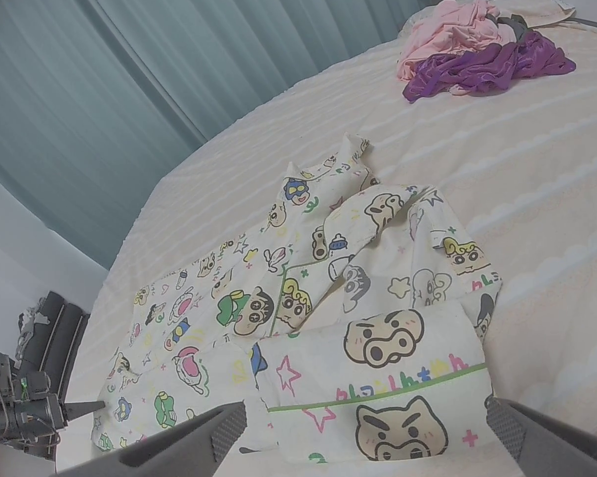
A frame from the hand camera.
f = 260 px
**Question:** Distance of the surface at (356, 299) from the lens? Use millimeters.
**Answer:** Maybe 201 millimeters.

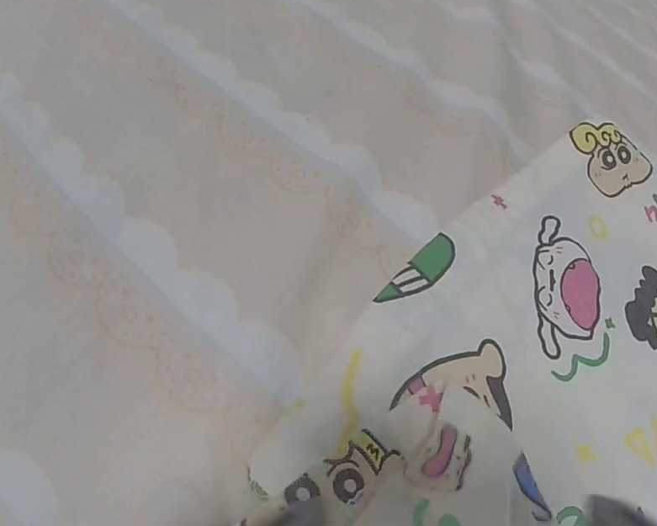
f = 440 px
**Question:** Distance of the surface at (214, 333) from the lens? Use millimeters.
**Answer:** Maybe 137 millimeters.

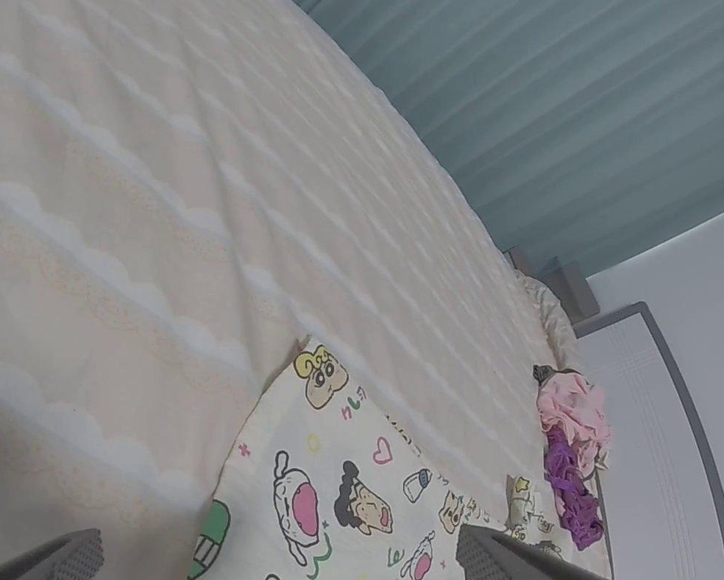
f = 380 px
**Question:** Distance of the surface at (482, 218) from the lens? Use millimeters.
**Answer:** Maybe 1710 millimeters.

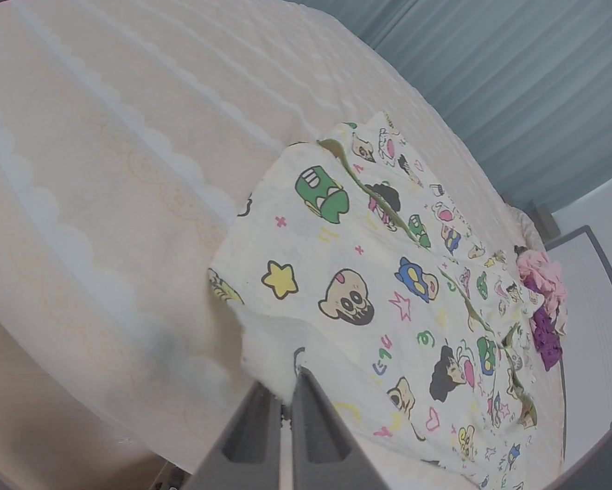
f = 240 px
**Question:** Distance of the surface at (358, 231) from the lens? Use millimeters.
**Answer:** Maybe 189 millimeters.

